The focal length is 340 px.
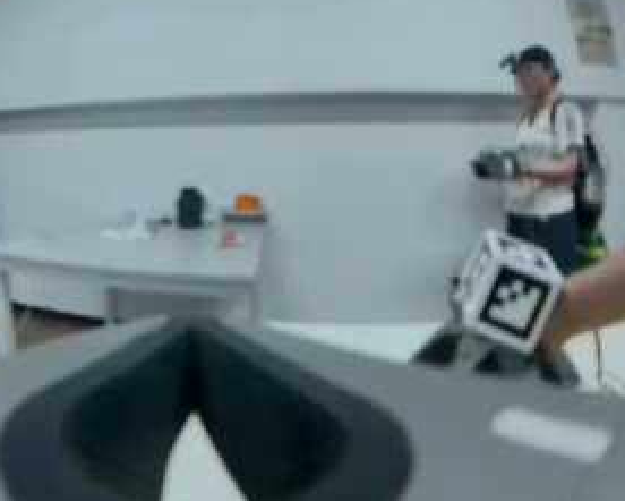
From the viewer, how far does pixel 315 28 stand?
66.41 inches

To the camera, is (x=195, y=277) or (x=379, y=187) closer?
(x=195, y=277)

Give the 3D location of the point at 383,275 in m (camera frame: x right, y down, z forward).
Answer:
(0.420, 0.150, 2.164)

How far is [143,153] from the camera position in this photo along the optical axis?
5.934 feet

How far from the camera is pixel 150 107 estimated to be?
1743 mm

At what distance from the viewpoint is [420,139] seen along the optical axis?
199.4cm

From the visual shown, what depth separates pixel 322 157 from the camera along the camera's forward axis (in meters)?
1.95

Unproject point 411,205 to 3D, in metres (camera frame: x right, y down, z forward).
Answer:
(0.578, -0.247, 2.079)

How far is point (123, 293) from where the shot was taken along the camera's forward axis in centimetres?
193.3

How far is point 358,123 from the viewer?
192.5 cm

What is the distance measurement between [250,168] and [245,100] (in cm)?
40.1

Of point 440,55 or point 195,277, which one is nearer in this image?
point 195,277

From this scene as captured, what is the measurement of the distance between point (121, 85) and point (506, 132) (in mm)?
2376

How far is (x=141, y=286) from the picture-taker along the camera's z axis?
3.249 feet

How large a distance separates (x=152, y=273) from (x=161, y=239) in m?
0.47

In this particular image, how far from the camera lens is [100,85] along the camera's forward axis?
159.0 centimetres

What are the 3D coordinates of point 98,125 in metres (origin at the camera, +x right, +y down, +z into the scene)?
(-1.303, -0.734, 1.724)

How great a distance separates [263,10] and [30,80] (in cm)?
162.1

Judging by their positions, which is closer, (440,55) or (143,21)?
(143,21)

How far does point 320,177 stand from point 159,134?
3.249ft

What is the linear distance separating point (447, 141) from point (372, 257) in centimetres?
80.1
